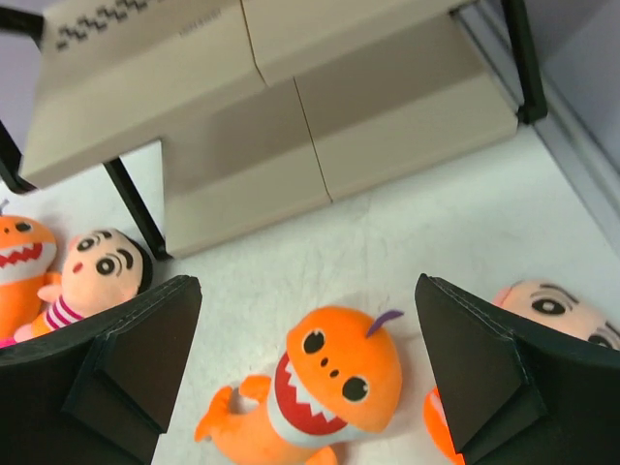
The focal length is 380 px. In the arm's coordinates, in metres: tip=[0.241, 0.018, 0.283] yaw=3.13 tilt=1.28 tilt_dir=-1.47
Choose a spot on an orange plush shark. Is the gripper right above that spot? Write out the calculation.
Orange plush shark: pixel (332, 391)
Where the gripper would land: (385, 339)
Offset right in the picture ~ -0.043 m
Offset up in the picture ~ -0.042 m
Picture right, in the arm's axes = (cos(yaw), sin(yaw)) = (cos(3.13), sin(3.13)) = (-1.000, 0.012)
Picture up, in the arm's axes = (-sin(yaw), cos(yaw)) = (-0.012, -1.000)
Move = offset right * picture right + offset up * picture up = -0.043 * (-1.000, 0.012) + (-0.042) * (-0.012, -1.000) = (0.044, 0.041) m
Target = tip + move = (0.241, 0.018) + (0.044, 0.041) = (0.285, 0.059) m
Distance to move = sqrt(0.044**2 + 0.041**2) = 0.060 m
Lined up (within 0.02 m)? 0.060 >= 0.02, so no
